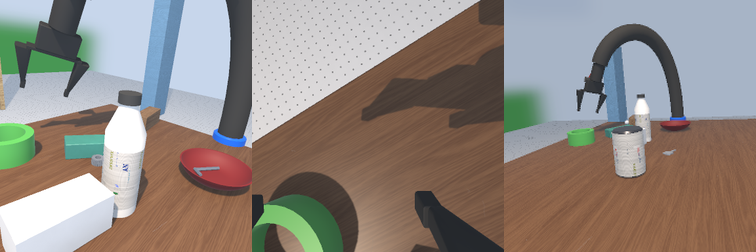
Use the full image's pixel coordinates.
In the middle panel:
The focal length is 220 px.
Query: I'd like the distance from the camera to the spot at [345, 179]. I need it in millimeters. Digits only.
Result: 242
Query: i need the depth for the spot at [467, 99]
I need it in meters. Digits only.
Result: 0.235
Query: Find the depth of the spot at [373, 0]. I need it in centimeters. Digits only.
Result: 96.7
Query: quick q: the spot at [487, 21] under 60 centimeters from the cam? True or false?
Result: true
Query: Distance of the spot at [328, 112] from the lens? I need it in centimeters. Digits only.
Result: 25.2
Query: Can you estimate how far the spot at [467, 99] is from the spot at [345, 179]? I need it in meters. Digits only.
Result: 0.151
